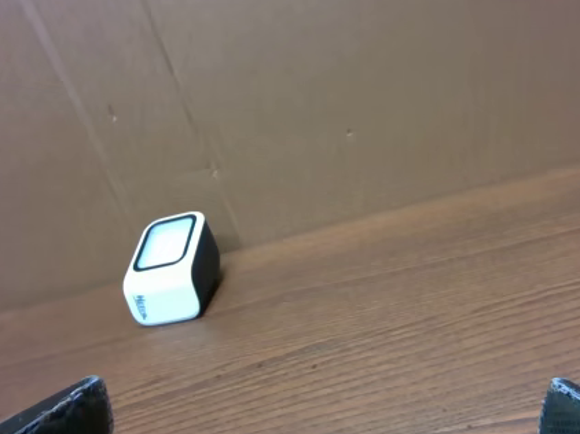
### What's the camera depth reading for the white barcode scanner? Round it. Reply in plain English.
50 cm, roughly.

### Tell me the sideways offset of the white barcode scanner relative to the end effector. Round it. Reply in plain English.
It's 17 cm left.

